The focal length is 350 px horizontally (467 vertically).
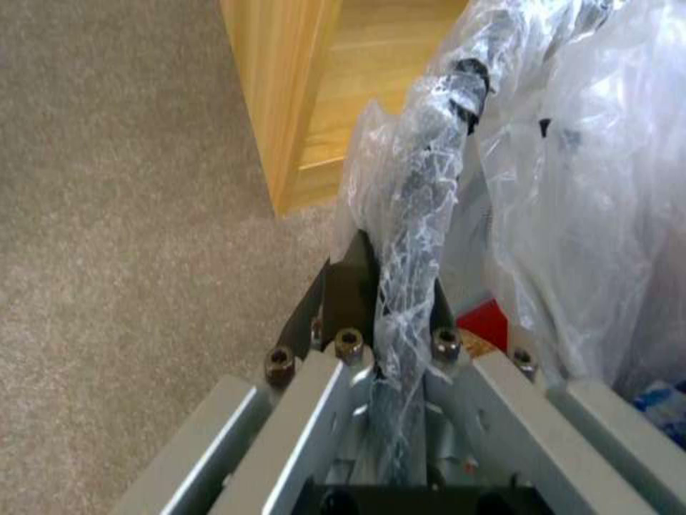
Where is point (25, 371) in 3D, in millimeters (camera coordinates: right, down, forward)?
(-309, 83, 336)

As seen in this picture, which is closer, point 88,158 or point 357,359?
point 357,359

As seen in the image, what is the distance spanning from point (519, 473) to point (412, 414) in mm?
30

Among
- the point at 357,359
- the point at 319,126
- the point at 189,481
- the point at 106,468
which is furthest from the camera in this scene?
the point at 319,126

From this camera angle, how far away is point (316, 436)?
0.08 m

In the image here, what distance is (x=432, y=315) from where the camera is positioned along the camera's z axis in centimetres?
10.7

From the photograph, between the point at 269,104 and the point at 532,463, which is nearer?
the point at 532,463

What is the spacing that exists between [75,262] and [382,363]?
409mm

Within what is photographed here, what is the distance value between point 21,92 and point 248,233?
290mm

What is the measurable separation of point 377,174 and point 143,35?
502 mm

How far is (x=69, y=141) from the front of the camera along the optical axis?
0.41 metres

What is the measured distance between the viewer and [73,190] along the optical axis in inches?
15.55

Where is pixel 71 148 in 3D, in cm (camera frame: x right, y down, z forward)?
(-31.9, -9.7, 40.7)

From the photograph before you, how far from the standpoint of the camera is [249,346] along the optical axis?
0.41 metres

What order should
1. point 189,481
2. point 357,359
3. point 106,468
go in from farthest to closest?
1. point 106,468
2. point 357,359
3. point 189,481

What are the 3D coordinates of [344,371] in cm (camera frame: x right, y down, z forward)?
(0.1, 2.2, 9.0)

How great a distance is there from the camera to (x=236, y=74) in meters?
0.51

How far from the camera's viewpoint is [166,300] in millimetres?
393

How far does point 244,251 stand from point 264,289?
0.144 feet

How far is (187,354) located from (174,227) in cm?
11.6

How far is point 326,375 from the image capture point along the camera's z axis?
0.09m

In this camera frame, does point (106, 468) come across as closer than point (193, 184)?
Yes

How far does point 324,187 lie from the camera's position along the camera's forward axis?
44.8 cm
